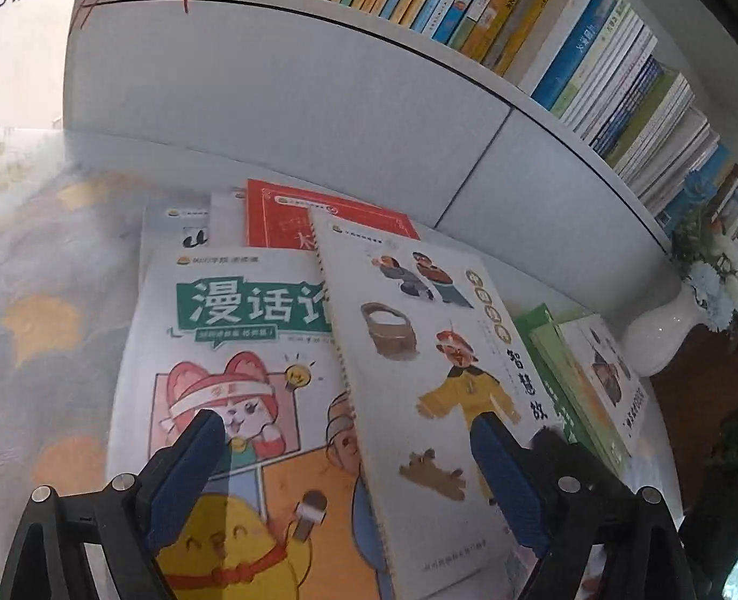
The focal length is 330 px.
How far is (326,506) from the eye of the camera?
9.9cm

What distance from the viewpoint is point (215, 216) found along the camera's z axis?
0.691 ft

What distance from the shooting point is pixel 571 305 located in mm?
412

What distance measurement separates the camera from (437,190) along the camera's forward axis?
33.7 cm

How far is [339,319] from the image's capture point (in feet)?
0.519

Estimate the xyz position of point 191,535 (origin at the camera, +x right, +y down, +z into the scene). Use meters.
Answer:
(-0.056, 0.075, 0.074)

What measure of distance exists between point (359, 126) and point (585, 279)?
0.378m

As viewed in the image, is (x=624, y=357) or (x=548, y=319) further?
(x=624, y=357)

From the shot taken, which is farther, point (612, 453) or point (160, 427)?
point (612, 453)

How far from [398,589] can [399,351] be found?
4.35 inches

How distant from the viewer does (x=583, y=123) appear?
0.299m

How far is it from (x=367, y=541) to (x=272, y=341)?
9.3cm

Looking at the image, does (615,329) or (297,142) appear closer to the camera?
(297,142)

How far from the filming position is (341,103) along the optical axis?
0.268 m

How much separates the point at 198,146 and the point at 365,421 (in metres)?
0.314

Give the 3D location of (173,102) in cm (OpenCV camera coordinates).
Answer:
(-18.9, -20.3, 24.3)

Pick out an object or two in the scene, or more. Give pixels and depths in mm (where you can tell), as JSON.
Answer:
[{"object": "patterned tablecloth", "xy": [27, 314]}, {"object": "green title", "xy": [252, 304], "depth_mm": 154}, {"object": "red book", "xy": [295, 217], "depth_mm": 234}, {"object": "white vase", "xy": [666, 330]}]

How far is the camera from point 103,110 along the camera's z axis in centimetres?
22.7
